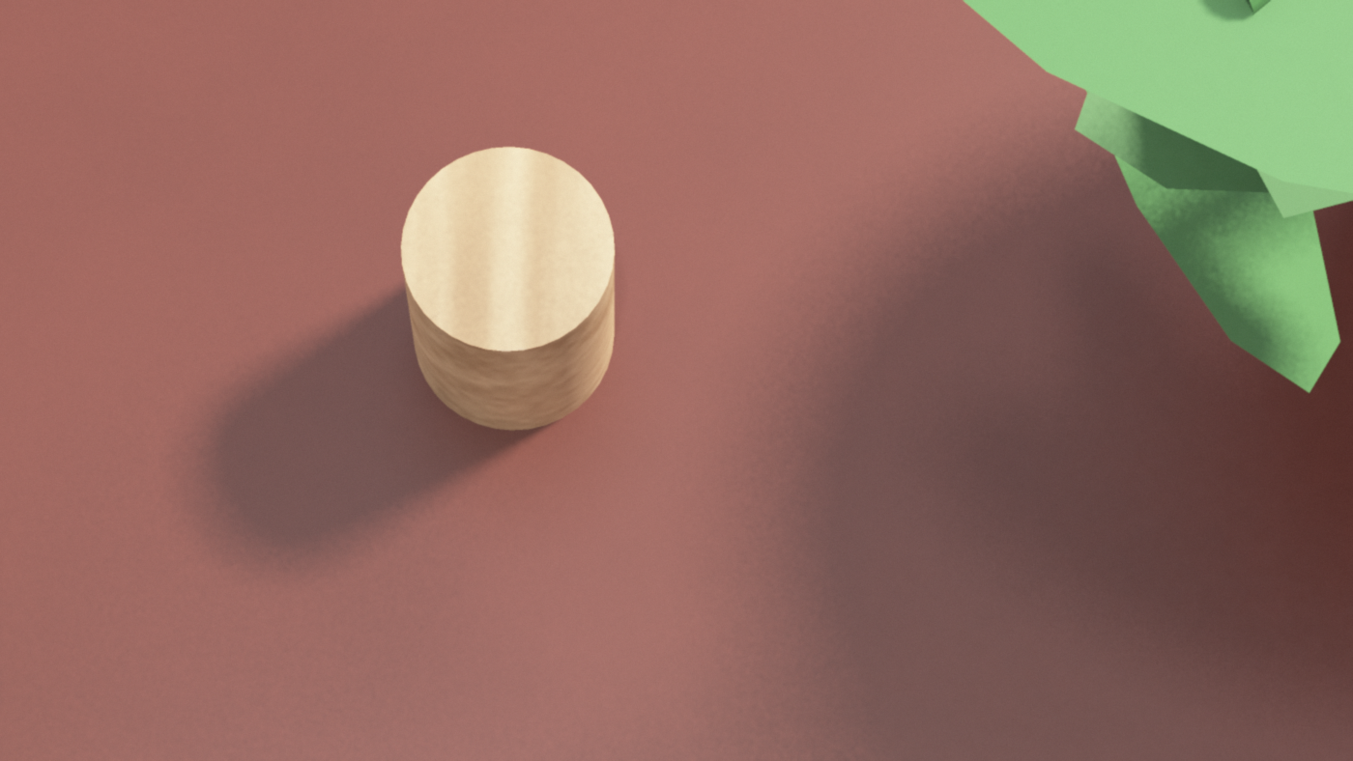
Question: From the camera's point of view, is the cylinder located at (510, 287) more than 30 centimeters away? (Y/N)
Answer: Y.

Question: Pixel (1318, 154) is how far from the camera? A rough figure will do. Answer in a sentence.
Answer: The distance from the camera to pixel (1318, 154) is 28 centimeters.

Question: I want to know how far pixel (1084, 24) is from the camera. A rough figure will do. Answer in a sentence.
Answer: Judging by eye, pixel (1084, 24) is 29 centimeters from the camera.

Question: Calculate the distance from pixel (1084, 24) to the cylinder located at (510, 287). A rough figure will do. Answer in a sentence.
Answer: A string stretched from pixel (1084, 24) to the cylinder located at (510, 287) would measure 30 centimeters.

Question: Guess how far pixel (512, 694) is from the lens. A rough figure will do. Answer in a sentence.
Answer: The z-distance from the camera to pixel (512, 694) is 61 centimeters.

Question: distance camera pixel (474, 228)
A rough figure will do. Answer in a sentence.
Answer: Relative to the camera, pixel (474, 228) sits at a depth of 58 centimeters.

Question: If you measured straight from pixel (98, 383) to pixel (474, 228) with a ruler, what would you get? A rough figure will do. Answer in a sentence.
Answer: A straight line from pixel (98, 383) to pixel (474, 228) would be 7 centimeters long.

Question: What's the depth to pixel (98, 383)? A rough figure will do. Answer in a sentence.
Answer: Pixel (98, 383) has a depth from the camera of 62 centimeters.

